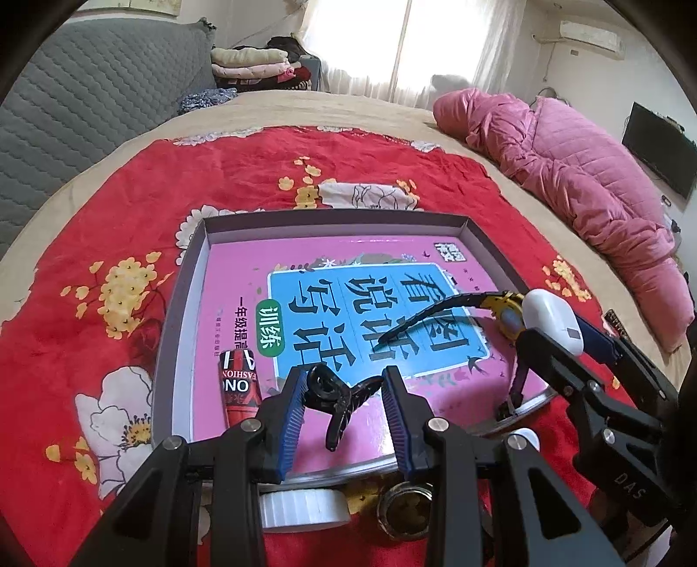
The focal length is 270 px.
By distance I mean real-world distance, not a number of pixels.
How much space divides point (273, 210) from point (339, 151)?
0.886 feet

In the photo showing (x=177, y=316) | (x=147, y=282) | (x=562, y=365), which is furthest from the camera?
(x=147, y=282)

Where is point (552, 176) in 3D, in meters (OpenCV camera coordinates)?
(0.582, -0.363, 0.519)

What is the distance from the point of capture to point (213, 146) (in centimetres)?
42.2

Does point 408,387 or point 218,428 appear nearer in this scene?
point 218,428

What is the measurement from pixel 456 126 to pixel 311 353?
3.424ft

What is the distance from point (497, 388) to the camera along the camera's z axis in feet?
0.586

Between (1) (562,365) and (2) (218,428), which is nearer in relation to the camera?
(1) (562,365)

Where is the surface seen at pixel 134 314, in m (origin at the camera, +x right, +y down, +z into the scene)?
(-0.187, 0.008, 0.183)

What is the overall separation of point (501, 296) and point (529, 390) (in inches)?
3.34

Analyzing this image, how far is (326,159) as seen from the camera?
0.384m

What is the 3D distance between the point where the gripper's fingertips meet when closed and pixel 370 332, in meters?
0.073

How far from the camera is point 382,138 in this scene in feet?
1.862

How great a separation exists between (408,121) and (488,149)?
1.295ft

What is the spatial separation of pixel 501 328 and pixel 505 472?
18.4cm

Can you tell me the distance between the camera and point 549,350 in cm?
9.9

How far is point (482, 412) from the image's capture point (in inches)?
6.49

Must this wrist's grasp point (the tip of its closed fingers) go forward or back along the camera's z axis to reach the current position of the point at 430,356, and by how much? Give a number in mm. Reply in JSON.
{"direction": "forward", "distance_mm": 61}

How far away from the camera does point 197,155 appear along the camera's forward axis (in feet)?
1.273

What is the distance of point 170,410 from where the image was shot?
124 millimetres

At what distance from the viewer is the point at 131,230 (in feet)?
0.773

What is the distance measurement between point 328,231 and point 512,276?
0.650ft

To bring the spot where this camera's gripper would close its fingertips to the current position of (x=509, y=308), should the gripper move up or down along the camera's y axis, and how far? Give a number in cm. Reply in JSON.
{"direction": "up", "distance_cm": 3.2}

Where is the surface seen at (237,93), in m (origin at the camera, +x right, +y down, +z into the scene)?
(-0.663, -1.301, 1.161)

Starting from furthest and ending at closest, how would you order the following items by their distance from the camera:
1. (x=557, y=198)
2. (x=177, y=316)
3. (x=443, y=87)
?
1. (x=443, y=87)
2. (x=557, y=198)
3. (x=177, y=316)

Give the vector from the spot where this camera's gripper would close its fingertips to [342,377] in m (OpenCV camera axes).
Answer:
(-0.002, 0.013, 0.042)

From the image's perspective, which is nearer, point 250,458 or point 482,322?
point 250,458
